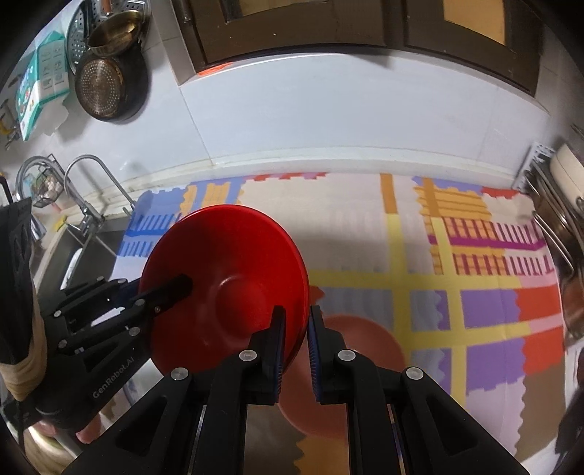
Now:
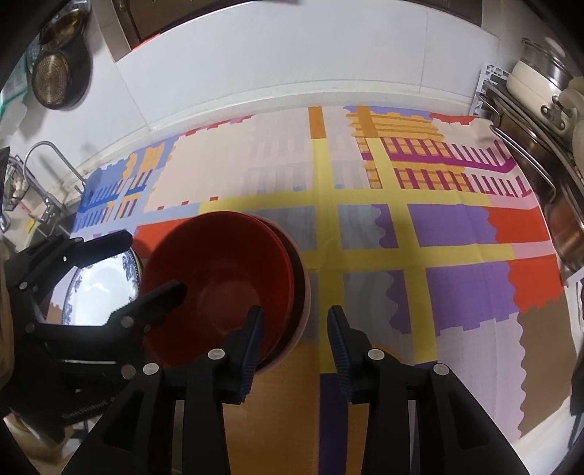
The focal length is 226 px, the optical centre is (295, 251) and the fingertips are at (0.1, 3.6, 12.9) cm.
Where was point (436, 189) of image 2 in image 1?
[482, 275]
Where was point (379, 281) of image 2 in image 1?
[434, 357]
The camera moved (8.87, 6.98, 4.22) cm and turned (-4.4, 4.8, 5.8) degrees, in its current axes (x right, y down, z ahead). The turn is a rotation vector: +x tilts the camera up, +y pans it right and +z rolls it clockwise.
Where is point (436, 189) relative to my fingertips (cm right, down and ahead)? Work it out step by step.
Same point in image 1: (482, 275)
Lens distortion: too large to triangulate
Depth by eye: about 25.0 cm
Right of the camera: about 18.9 cm
Down from the camera: about -8.2 cm
From the fingertips = (right, down, depth) - fingertips = (18.9, -8.2, 25.0) - (0.1, 3.6, 12.9) = (18.8, -11.8, 12.1) cm
Between the fingers? no
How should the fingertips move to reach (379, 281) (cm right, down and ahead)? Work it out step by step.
Same point in image 1: (434, 357)
Lens distortion: too large to triangulate
Depth by eye: about 20.6 cm
Right of the camera: about 8.1 cm
Down from the camera: about 2.9 cm
From the fingertips = (right, down, depth) - fingertips = (8.1, 2.9, 20.6) - (0.1, 3.6, 12.9) = (8.0, -0.7, 7.7) cm
Between the fingers? no
